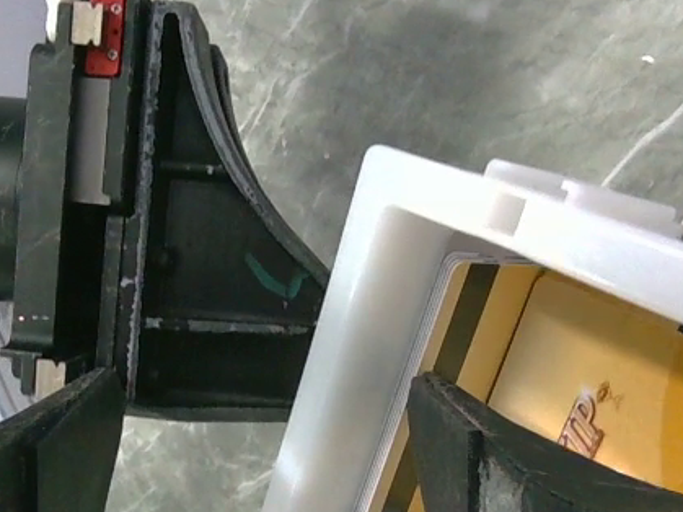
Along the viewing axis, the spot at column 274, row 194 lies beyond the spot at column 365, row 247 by 14.2 cm.
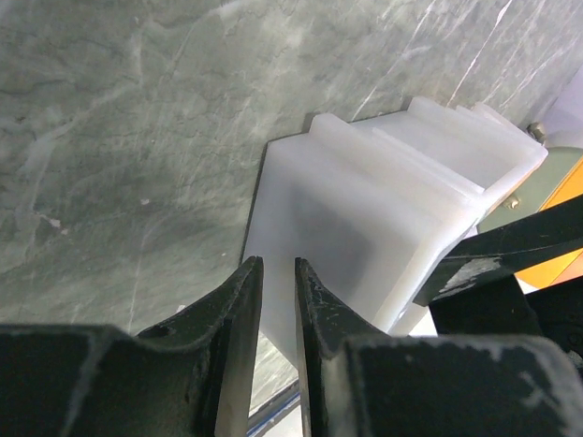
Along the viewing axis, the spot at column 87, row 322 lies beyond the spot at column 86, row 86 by 4.7 cm.
